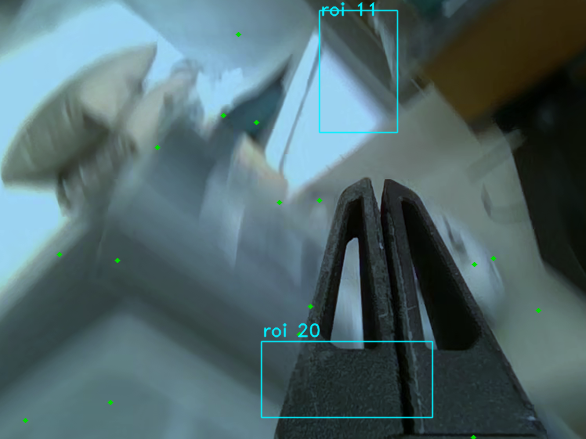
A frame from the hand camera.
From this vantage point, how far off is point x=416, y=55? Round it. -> Roughly 24 in.
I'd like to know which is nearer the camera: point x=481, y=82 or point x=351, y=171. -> The nearer one is point x=481, y=82.
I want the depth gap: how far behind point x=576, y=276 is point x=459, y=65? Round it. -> Estimated 9 in.
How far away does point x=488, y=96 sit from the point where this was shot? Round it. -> The depth is 24 in.
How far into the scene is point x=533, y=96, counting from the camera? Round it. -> Estimated at 24 in.
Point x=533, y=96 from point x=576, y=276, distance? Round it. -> About 12 in apart.
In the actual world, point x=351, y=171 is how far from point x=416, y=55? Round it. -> I get 13 in.
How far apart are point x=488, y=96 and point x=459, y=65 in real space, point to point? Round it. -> Roughly 2 in.
